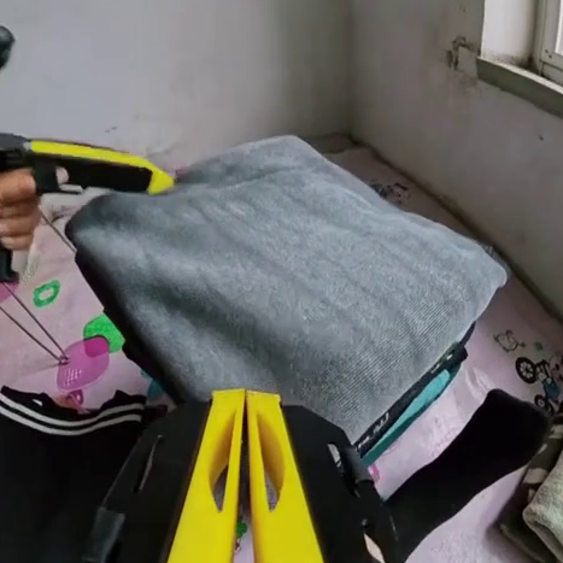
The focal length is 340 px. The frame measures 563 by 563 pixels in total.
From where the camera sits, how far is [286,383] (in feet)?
0.94

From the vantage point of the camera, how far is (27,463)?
1.751 feet

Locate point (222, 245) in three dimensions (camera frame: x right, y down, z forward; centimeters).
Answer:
(-6.2, -4.0, 36.8)

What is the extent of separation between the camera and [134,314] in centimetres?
32.4

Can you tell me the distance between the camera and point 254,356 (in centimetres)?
29.9

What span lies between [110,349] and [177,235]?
67.7 centimetres

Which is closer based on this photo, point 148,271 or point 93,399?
point 148,271

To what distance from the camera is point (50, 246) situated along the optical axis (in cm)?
127.1

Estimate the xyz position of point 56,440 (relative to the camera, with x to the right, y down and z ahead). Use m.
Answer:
(-0.506, 0.324, 0.584)

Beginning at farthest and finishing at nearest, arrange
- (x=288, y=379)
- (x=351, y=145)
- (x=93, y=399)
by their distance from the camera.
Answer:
(x=351, y=145), (x=93, y=399), (x=288, y=379)

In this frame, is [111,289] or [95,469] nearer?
[111,289]

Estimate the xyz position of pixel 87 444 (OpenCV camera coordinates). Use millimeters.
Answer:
(-414, 322, 578)

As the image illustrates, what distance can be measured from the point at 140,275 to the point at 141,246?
42 millimetres

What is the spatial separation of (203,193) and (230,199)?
35mm

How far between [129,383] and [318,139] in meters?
1.49

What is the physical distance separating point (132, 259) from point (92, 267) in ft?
0.20

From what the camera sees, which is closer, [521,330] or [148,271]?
[148,271]

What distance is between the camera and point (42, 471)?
1.718 ft

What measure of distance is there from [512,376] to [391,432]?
518 millimetres

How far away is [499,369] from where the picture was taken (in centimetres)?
79.4

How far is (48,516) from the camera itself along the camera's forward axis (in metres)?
0.45

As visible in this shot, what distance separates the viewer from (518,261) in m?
1.05

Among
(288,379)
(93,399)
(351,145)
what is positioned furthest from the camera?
(351,145)
